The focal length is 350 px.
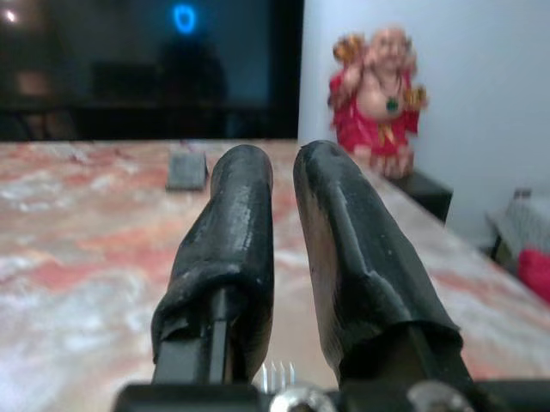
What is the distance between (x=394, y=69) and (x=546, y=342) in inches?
35.11

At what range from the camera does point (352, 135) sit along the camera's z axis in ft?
3.472

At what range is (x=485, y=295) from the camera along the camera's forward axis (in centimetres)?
32.5

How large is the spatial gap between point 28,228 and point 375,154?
0.886m

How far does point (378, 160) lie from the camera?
41.43 inches

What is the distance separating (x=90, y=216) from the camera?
0.446m

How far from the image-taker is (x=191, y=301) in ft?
0.234

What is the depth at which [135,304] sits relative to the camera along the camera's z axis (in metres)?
0.298

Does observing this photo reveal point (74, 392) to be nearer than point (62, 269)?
Yes

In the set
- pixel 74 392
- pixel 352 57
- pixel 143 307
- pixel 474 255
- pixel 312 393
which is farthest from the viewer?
pixel 352 57

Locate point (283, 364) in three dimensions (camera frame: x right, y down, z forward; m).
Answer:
(0.006, 0.115, 0.247)

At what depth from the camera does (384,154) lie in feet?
3.452

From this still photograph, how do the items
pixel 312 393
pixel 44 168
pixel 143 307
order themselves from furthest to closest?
pixel 44 168 → pixel 143 307 → pixel 312 393

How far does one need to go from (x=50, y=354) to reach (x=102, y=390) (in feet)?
0.179

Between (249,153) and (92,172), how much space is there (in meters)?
0.599

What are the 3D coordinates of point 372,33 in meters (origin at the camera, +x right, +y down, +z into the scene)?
(0.302, -0.520, 1.067)

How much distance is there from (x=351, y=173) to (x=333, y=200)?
0.013 meters

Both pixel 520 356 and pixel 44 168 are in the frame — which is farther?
pixel 44 168

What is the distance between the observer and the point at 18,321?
0.271 meters

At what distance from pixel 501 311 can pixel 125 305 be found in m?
0.328

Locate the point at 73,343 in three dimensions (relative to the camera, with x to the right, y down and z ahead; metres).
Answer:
(-0.147, 0.103, 0.254)

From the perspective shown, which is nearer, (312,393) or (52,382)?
(312,393)

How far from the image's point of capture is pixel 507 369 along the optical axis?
0.248 m
